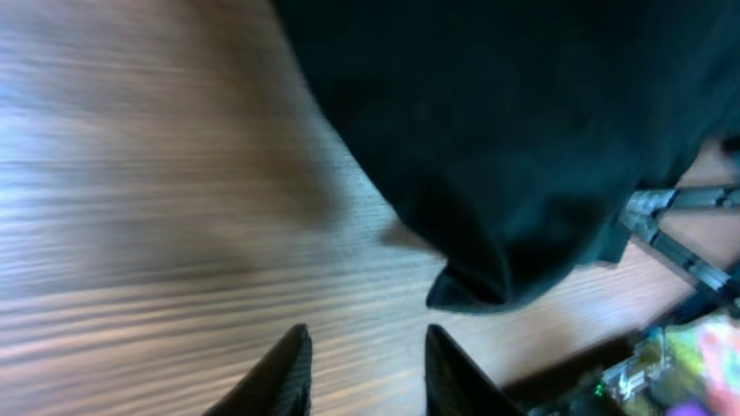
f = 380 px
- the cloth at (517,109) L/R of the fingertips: right
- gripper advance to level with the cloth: 23 millimetres
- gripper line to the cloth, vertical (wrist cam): up: 54 millimetres
